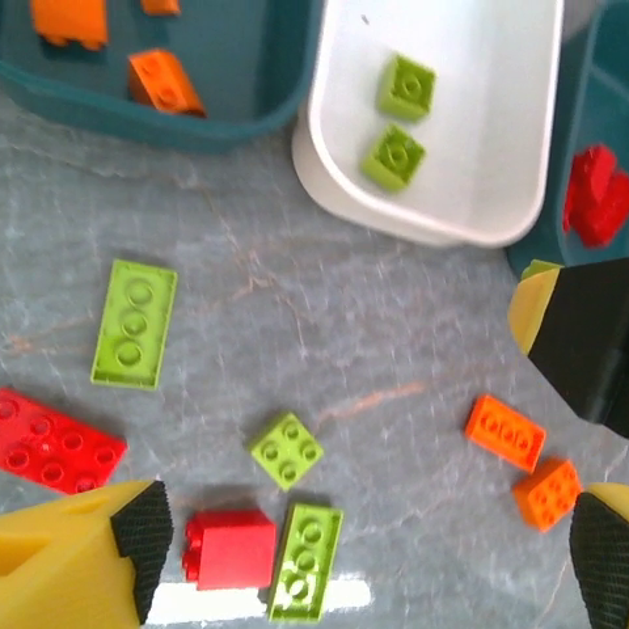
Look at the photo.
To avoid a collision with the glossy orange brick at (60, 20), should the gripper sidestep left or right? Right
To bring the teal tub at (247, 51) to the glossy orange brick at (60, 20), should the robot move it toward the left or the right side of the image? Left
So if the arm pushes the gripper 9 cm forward, do the fingertips end up past the glossy orange brick at (60, 20) or not? Write 1 for yes and 0 for no. 0
